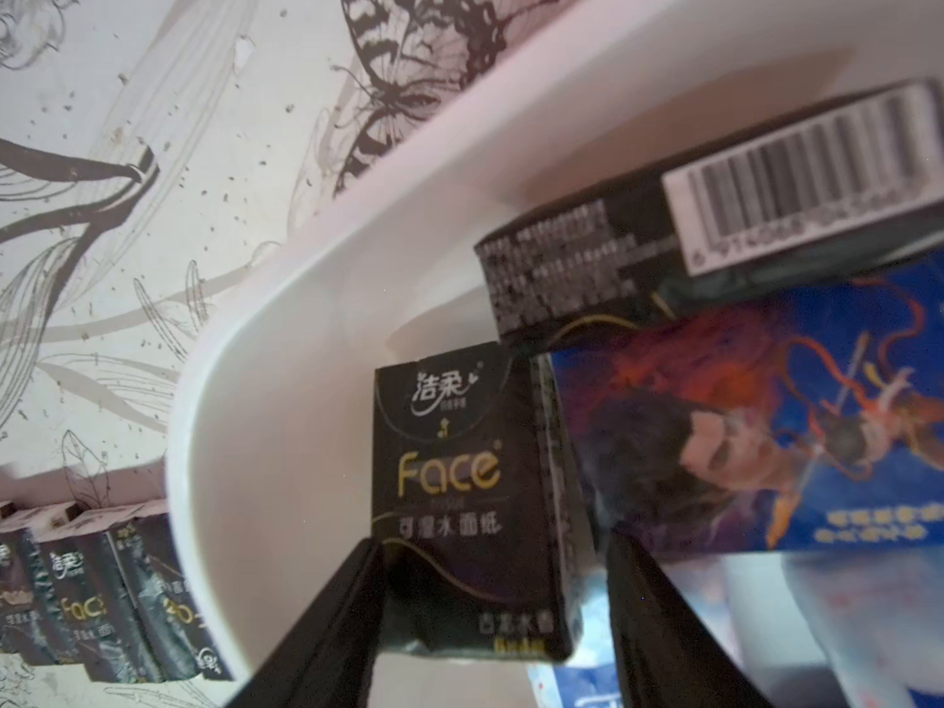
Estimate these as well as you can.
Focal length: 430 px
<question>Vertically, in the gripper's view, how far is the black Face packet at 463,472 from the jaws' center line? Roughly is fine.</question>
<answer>Moving 18 mm up aligns it.</answer>
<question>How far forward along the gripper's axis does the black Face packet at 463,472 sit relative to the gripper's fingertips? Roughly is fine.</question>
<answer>The black Face packet at 463,472 is 7 mm ahead.</answer>
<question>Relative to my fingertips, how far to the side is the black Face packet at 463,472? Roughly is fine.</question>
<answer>Roughly 8 mm left.</answer>
